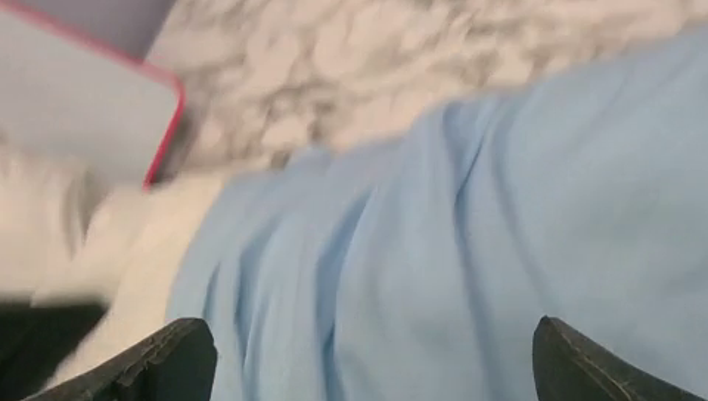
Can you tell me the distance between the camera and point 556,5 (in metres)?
0.573

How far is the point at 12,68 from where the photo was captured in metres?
0.652

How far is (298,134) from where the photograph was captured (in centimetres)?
64.6

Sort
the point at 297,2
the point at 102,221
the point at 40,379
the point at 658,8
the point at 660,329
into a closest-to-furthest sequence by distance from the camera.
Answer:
the point at 660,329 < the point at 40,379 < the point at 102,221 < the point at 658,8 < the point at 297,2

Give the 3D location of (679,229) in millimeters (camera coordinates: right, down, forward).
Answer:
(116, 10, 220)

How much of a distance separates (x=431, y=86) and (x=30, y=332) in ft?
1.288

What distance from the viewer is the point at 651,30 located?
517mm

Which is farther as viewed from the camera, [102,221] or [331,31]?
[331,31]

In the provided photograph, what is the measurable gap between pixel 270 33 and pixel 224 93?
86 mm

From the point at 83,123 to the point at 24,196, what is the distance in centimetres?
25.5

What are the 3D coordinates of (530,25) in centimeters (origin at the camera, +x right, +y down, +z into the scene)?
(15.9, -15.6, 57.6)

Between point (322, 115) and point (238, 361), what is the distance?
0.399 m

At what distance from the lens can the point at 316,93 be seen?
0.661 metres

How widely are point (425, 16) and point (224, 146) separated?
0.804 feet

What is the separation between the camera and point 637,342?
0.216 m

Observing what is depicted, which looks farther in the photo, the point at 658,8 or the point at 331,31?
the point at 331,31

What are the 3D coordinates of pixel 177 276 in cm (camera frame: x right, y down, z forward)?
(-8.8, 3.8, 32.4)

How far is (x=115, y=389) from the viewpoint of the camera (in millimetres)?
100

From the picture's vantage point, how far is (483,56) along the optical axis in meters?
0.585

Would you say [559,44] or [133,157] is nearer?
[559,44]

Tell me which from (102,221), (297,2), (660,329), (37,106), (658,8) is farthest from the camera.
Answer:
(297,2)

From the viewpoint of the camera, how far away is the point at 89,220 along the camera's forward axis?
1.338 feet

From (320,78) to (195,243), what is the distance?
37.0 cm
